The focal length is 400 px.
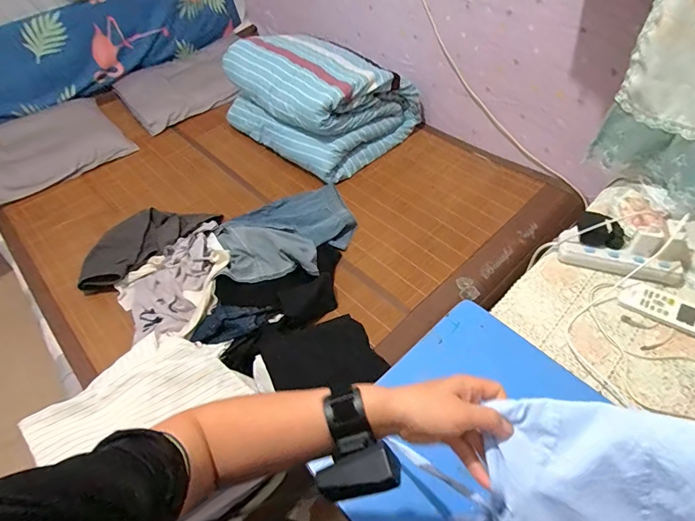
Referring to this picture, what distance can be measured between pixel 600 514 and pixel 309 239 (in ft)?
3.454

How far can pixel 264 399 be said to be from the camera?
378 millimetres

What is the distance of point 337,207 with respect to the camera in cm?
141.6

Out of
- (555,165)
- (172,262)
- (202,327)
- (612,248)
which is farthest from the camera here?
(555,165)

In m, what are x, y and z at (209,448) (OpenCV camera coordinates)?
(-0.121, 0.164, 0.351)

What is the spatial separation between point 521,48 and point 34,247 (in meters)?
1.813

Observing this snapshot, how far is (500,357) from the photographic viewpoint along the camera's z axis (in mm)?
693

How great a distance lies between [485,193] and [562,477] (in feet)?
4.121

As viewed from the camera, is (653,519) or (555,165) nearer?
(653,519)

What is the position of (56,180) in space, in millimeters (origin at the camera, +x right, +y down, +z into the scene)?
(-1191, -329, 1639)

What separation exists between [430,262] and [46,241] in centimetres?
134.7

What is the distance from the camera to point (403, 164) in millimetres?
1583

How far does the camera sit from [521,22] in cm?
125.7

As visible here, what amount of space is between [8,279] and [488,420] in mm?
2529

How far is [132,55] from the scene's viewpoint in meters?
1.977

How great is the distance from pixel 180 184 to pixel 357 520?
1.523 meters

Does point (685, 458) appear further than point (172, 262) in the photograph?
No

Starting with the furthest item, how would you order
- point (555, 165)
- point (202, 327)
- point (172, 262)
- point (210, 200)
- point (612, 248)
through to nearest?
1. point (210, 200)
2. point (555, 165)
3. point (172, 262)
4. point (202, 327)
5. point (612, 248)

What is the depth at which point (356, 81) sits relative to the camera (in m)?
1.367

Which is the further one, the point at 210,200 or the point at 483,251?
the point at 210,200

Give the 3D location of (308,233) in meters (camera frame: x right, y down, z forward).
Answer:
(-0.129, -0.089, 1.323)

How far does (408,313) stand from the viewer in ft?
3.740

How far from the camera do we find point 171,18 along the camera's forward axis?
2023 millimetres
